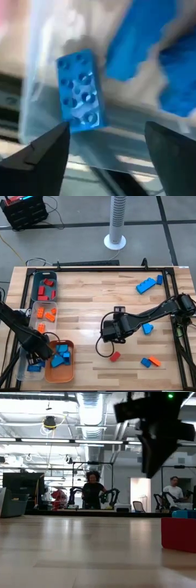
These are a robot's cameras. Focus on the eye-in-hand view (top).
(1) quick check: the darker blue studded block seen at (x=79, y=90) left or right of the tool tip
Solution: left
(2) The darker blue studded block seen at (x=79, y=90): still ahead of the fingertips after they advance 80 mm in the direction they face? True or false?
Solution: False
